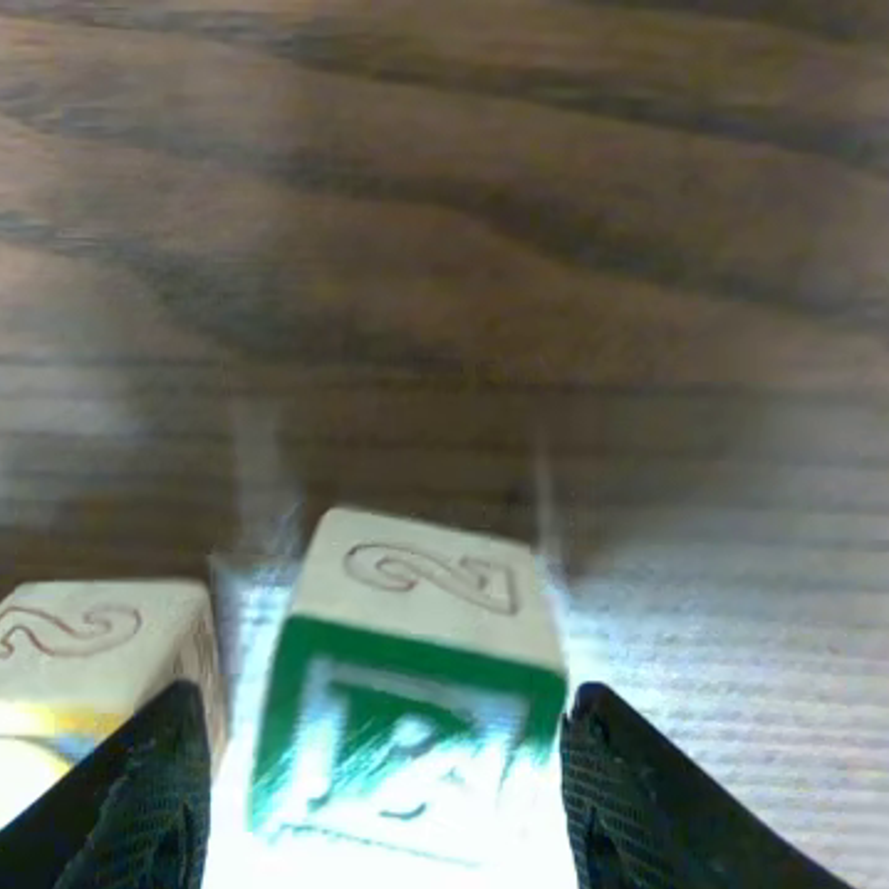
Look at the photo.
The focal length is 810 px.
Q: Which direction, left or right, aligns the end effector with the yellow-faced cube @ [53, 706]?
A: Left, I think.
